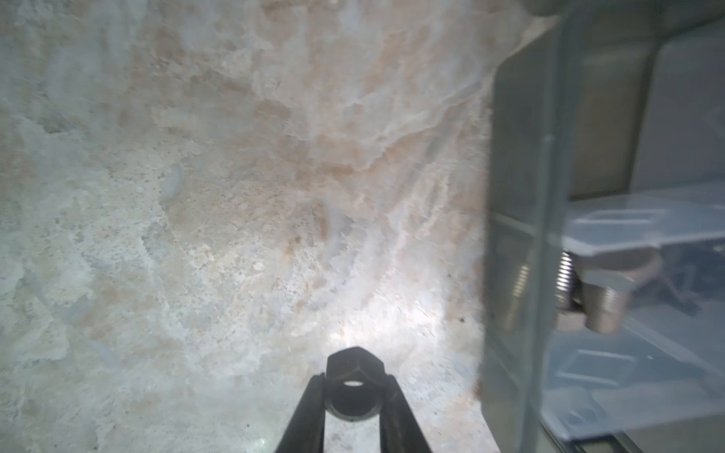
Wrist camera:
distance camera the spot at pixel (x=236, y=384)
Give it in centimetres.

16.4 centimetres

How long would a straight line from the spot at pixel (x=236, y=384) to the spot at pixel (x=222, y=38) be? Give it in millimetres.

178 millimetres

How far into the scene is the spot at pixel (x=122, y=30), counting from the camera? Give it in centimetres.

10.8 centimetres

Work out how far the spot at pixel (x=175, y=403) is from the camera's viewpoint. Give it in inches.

6.6 inches

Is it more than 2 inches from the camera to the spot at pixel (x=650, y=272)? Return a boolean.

true

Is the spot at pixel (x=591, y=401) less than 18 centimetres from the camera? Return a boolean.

true

